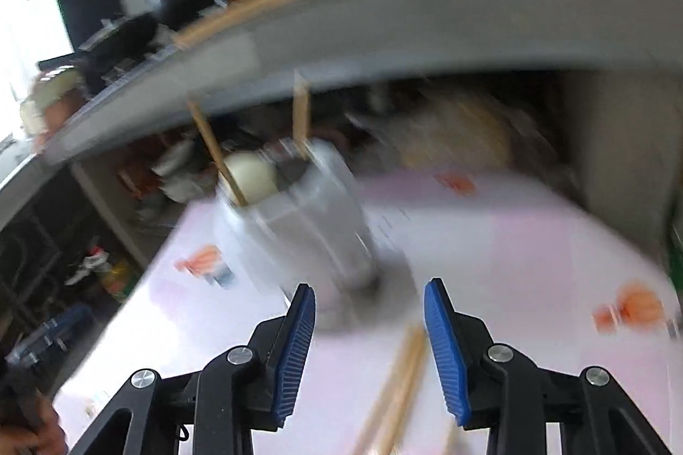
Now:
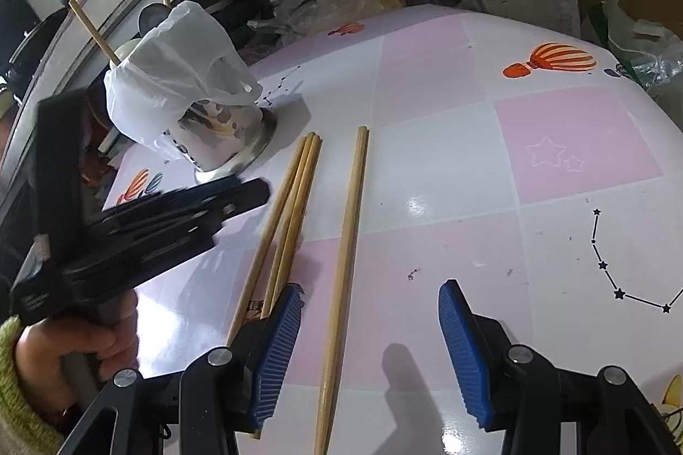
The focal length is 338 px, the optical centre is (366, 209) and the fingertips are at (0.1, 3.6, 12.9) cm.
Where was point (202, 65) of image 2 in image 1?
[338, 243]
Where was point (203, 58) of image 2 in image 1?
[340, 235]
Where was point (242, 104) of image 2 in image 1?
[360, 270]
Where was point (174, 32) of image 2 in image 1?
[320, 206]
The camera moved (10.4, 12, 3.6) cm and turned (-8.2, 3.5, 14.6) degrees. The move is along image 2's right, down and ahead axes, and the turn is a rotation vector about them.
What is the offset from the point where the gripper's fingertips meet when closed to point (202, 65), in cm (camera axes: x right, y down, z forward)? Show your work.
In image 1: (338, 243)
Lens distortion: too large to triangulate
Estimated depth ≈ 24.8 cm
Right of the camera ≈ -14.2 cm
Down from the camera ≈ -12.5 cm
From the fingertips = (right, down, depth) - fingertips = (-14.2, -12.5, 24.8) - (0.1, 3.6, 12.9) = (-14.3, -16.1, 11.9) cm
Would closing now pinch that exact spot? no
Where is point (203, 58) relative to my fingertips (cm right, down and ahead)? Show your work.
In image 1: (340, 235)
Lens distortion: too large to triangulate
Estimated depth ≈ 24.6 cm
Right of the camera ≈ -14.1 cm
Down from the camera ≈ -13.1 cm
From the fingertips = (right, down, depth) - fingertips = (-14.1, -13.1, 24.6) - (0.1, 3.6, 12.9) = (-14.2, -16.7, 11.7) cm
Would closing now pinch that exact spot? no
